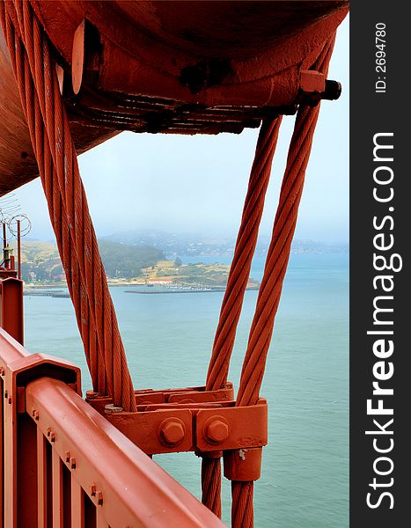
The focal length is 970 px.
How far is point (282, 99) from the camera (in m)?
2.941
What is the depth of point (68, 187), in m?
2.880
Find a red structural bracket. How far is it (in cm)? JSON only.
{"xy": [189, 422], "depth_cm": 310.8}
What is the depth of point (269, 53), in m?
2.827
